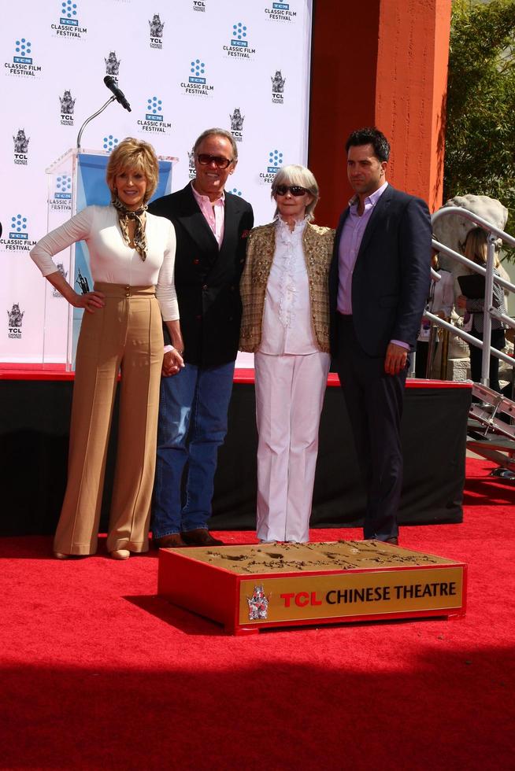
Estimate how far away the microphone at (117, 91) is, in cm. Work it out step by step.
Opposite edges: (107, 75), (129, 112)
Actual span across the view ≈ 22.0 cm
Apparent span = √((129 − 107)² + (112 − 75)²) = 43 px
Focal length ≈ 1080 px
Distance from the camera = focal length × actual span / apparent span = 1080 × 22.0 / 43 = 552.6 cm
